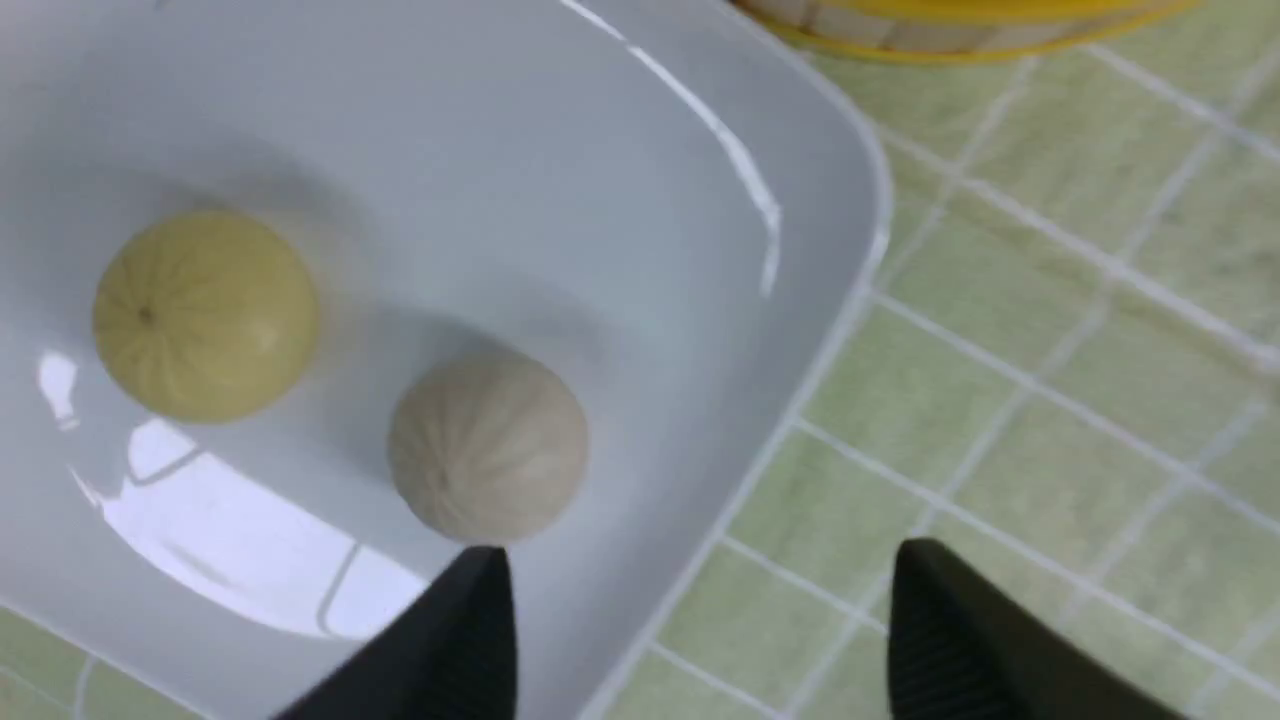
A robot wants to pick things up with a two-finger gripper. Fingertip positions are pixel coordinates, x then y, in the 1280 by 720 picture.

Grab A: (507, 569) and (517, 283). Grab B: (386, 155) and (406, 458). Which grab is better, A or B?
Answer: A

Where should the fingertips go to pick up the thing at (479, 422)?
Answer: [[399, 342], [606, 516]]

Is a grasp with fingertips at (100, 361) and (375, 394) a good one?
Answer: Yes

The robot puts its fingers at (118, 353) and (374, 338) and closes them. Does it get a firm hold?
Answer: Yes

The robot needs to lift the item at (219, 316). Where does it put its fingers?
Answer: [[178, 174], [290, 442]]

